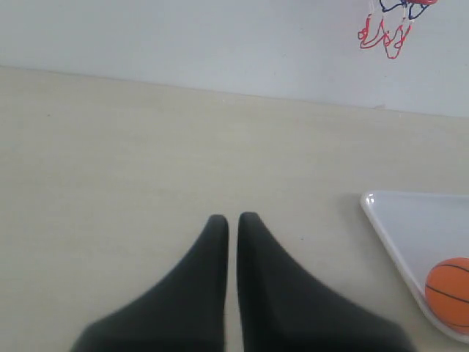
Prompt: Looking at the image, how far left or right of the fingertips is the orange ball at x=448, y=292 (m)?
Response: 0.178 right

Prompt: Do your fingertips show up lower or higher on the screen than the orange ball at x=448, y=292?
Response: higher

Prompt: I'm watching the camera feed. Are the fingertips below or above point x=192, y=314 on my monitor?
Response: above

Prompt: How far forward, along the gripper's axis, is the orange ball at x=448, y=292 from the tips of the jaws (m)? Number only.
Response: 0.145

